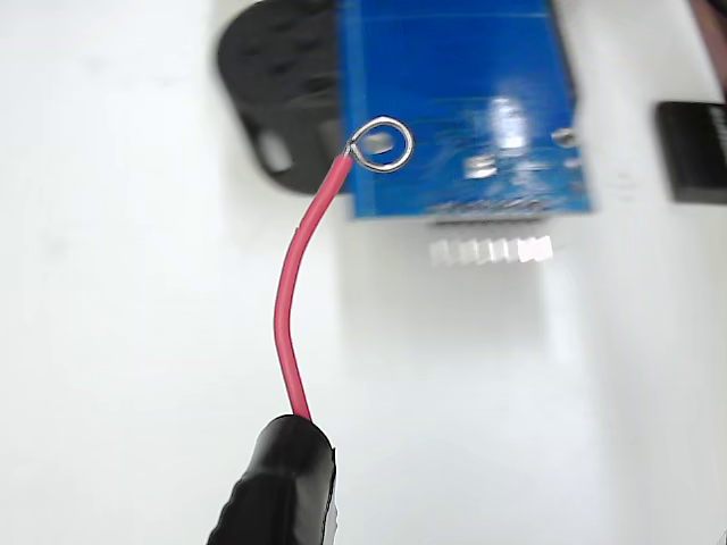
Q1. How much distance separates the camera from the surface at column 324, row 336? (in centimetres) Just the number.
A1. 34

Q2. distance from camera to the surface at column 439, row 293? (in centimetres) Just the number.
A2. 34

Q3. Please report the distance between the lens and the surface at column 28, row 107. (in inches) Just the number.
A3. 16

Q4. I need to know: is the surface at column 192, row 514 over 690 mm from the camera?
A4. Nope.

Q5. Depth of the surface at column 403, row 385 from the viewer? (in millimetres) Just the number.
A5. 326

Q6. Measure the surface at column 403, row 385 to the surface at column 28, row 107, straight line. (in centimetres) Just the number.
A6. 28

